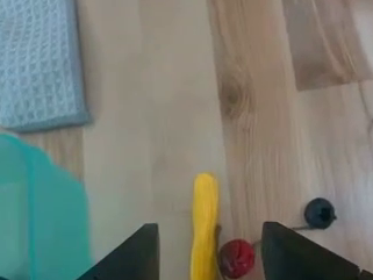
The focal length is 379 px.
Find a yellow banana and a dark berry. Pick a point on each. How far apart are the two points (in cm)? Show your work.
Yellow banana: pixel (202, 233), depth ≈ 19.8 cm
Dark berry: pixel (321, 212), depth ≈ 18.7 cm
Gap across the image ≈ 5.9 cm
Depth gap = 19.8 − 18.7 = 1.1 cm
Total distance = √(gap across the image² + depth gap²) = √(5.9² + 1.1²) = 6.0 cm
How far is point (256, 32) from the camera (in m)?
0.221
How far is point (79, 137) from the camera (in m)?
0.238
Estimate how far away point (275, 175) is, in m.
0.204
